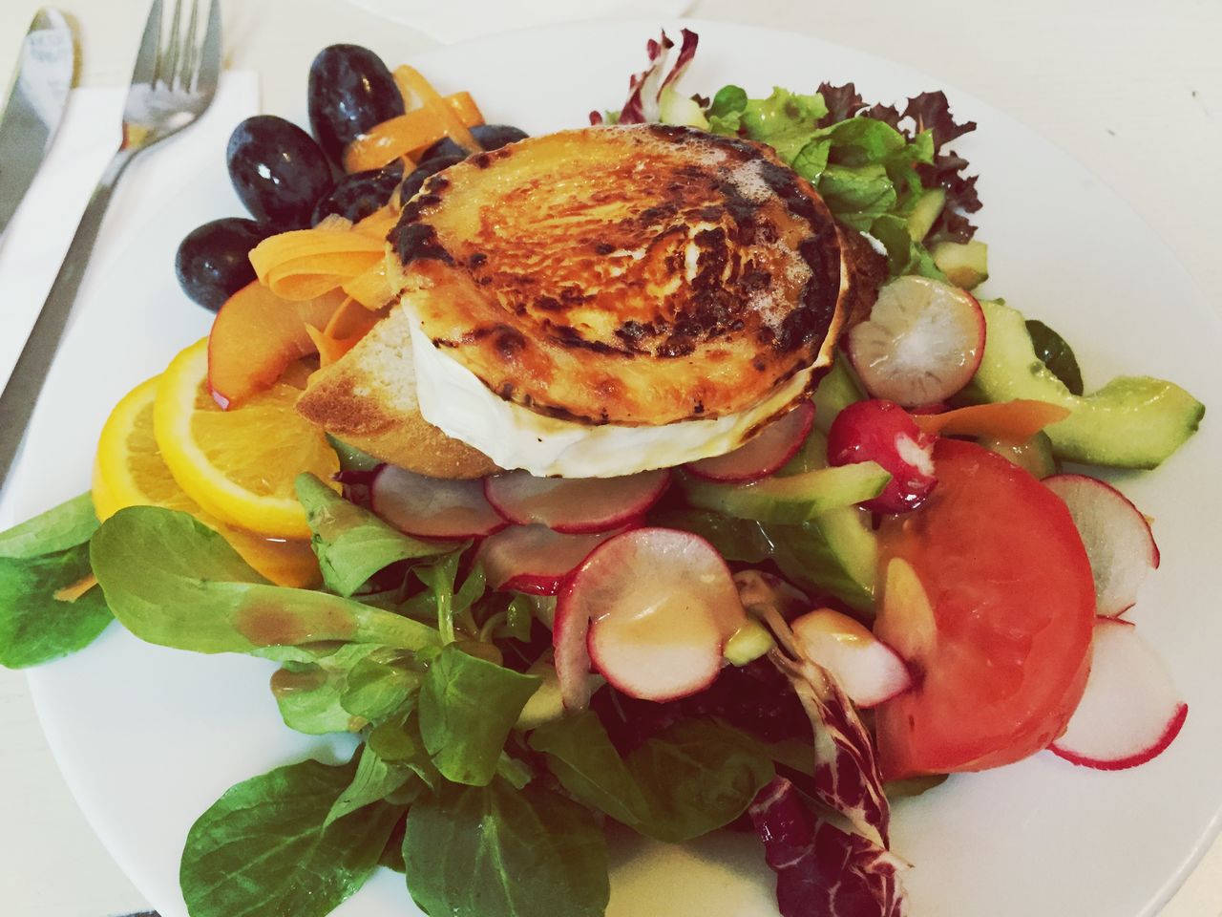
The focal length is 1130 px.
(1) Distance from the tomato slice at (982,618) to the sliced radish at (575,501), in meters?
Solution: That's roughly 0.082 m.
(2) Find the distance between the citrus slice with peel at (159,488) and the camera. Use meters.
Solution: It's 0.242 m away.
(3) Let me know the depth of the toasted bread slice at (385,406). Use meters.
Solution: 0.234 m, roughly.
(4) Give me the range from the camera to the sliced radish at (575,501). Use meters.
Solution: Close to 0.231 m.
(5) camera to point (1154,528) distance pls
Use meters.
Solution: It's roughly 0.234 m from the lens.
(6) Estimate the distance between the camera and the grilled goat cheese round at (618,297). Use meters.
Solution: Maybe 0.210 m.
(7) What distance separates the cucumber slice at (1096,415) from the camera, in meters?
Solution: I'd say 0.243 m.
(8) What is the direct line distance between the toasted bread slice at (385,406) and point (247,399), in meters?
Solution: About 0.039 m apart.
